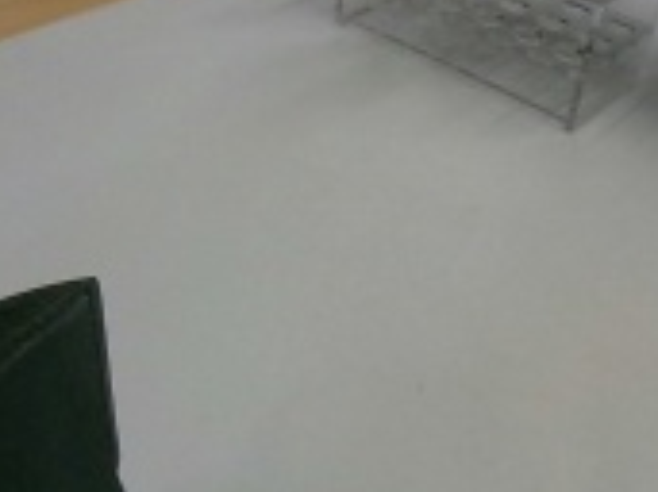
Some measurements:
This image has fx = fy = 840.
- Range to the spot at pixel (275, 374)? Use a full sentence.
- In camera coordinates, the spot at pixel (275, 374) has a depth of 28.3 centimeters.
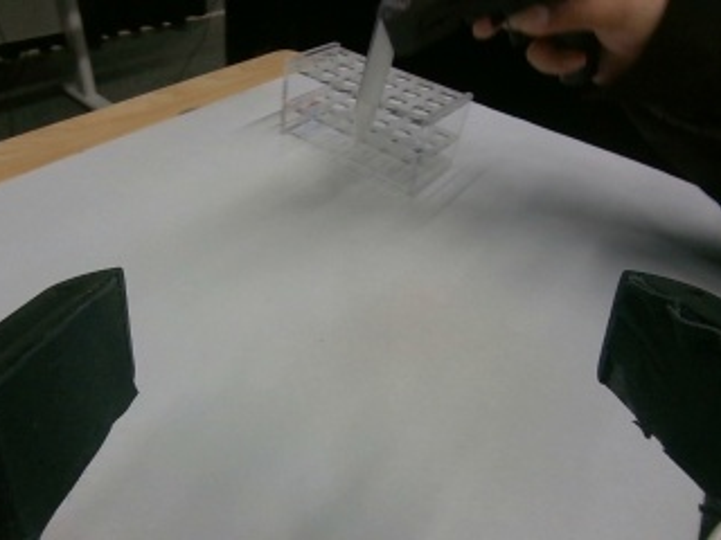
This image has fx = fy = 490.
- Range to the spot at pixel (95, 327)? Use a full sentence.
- In camera coordinates, the spot at pixel (95, 327) has a depth of 7.4 centimeters.
